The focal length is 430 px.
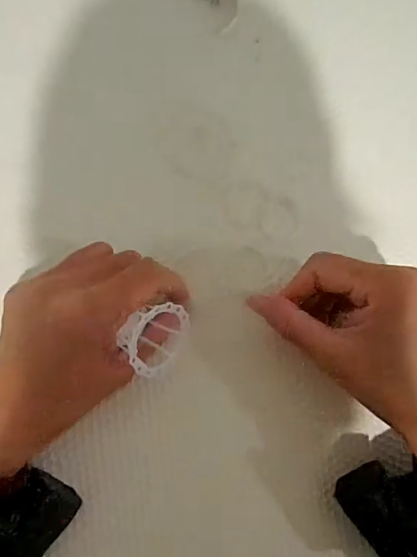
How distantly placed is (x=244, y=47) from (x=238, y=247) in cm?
13.7

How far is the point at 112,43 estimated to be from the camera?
11.62 inches

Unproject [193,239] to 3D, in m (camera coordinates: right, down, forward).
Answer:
(-0.009, -0.024, 0.273)

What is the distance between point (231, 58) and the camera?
0.301m

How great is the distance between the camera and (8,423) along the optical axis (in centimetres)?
20.9

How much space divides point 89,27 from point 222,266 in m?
0.176

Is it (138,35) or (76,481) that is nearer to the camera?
(76,481)

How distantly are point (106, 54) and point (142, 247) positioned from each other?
0.416 ft

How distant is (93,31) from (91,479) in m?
0.283

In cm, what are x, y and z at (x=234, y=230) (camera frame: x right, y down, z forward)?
(1.7, -3.0, 27.7)

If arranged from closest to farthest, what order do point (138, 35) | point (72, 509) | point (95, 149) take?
point (72, 509) → point (95, 149) → point (138, 35)

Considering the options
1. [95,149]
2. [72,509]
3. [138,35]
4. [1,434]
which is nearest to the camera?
[1,434]

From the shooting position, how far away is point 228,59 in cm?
30.0

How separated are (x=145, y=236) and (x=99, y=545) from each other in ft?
0.627

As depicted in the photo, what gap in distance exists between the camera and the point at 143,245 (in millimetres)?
267

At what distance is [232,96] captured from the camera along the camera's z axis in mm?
293

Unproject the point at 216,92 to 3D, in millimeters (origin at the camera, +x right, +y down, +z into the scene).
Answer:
(6, -119, 293)

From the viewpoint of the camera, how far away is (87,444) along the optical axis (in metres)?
0.251

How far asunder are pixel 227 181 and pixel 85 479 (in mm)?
205

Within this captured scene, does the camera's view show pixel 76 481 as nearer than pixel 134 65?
Yes

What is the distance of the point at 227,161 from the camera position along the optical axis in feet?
0.933

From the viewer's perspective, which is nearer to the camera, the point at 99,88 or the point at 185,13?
the point at 99,88

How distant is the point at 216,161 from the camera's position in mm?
283
